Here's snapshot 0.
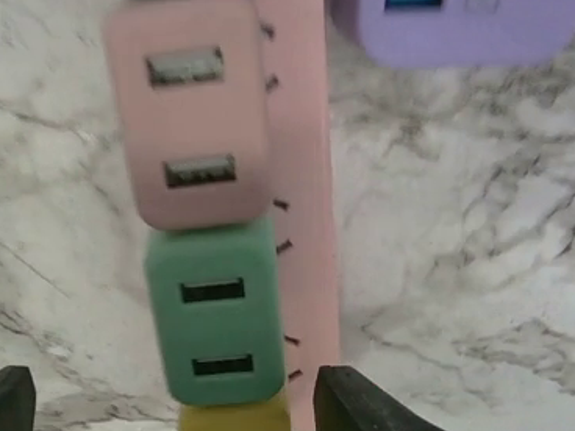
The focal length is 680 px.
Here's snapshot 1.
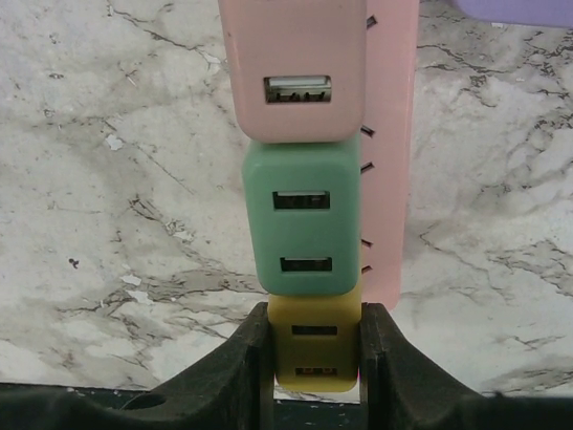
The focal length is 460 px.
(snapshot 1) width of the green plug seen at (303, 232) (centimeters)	2.4
